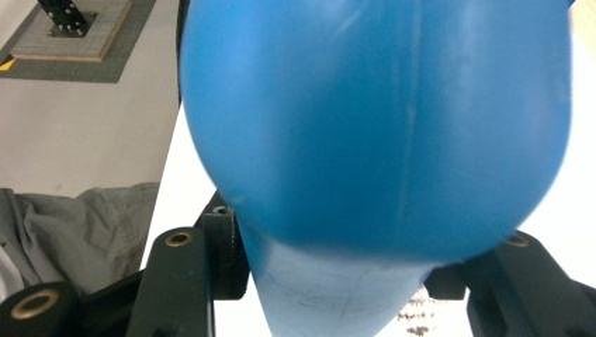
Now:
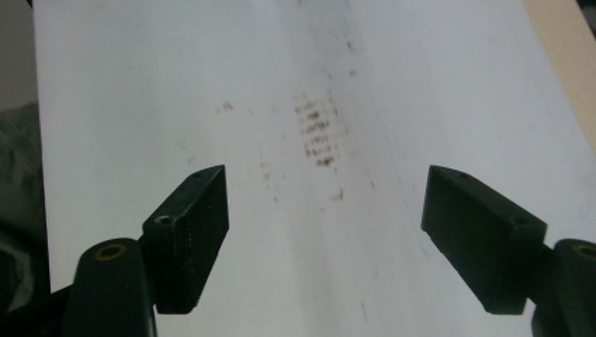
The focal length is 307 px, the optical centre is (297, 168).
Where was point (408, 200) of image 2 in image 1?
out of view
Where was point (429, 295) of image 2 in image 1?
out of view
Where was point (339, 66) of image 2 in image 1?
hidden
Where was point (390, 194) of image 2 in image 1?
out of view
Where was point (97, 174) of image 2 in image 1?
hidden
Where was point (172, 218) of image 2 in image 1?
on the gripper
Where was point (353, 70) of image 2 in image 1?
hidden
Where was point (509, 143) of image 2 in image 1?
out of view
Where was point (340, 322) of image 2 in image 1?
out of view
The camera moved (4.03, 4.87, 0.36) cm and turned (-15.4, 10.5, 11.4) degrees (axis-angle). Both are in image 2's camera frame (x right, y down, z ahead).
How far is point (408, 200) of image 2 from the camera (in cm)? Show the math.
Same point in image 1: out of view, so can't triangulate
Depth ≈ 27.5 cm
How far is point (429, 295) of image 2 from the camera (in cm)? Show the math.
Same point in image 1: out of view, so can't triangulate
Depth ≈ 25.6 cm
